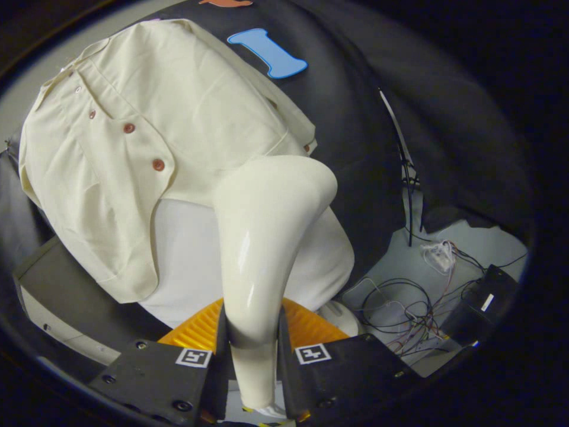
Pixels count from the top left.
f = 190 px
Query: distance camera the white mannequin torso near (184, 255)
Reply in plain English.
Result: It's 20.7 centimeters away.
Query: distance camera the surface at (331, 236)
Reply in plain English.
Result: It's 24.4 centimeters away.
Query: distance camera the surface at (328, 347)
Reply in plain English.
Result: It's 6.3 centimeters away.
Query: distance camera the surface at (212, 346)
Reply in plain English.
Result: It's 6.9 centimeters away.
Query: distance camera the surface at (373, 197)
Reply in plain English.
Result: It's 71.5 centimeters away.
